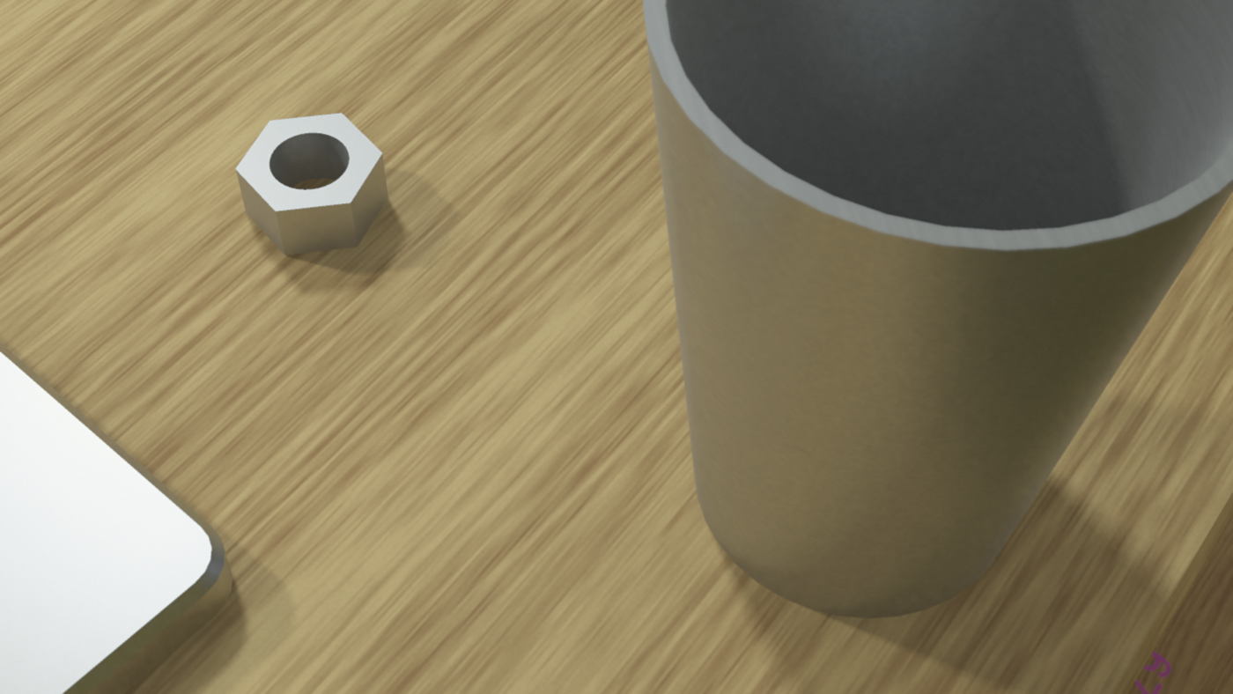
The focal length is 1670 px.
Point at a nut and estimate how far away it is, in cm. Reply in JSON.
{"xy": [309, 159], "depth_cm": 35.1}
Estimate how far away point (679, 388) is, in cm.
32.3
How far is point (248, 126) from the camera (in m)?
0.365
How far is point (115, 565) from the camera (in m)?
0.284
